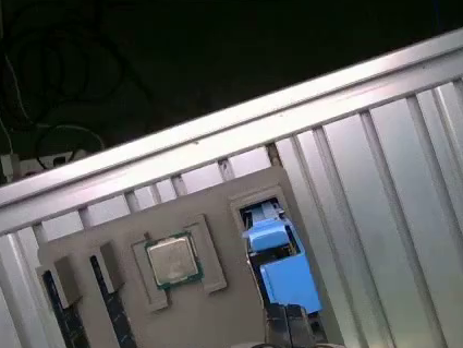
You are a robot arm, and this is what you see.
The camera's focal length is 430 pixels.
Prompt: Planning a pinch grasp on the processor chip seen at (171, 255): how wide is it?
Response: around 1.4 in

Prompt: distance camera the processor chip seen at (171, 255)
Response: around 12.9 in

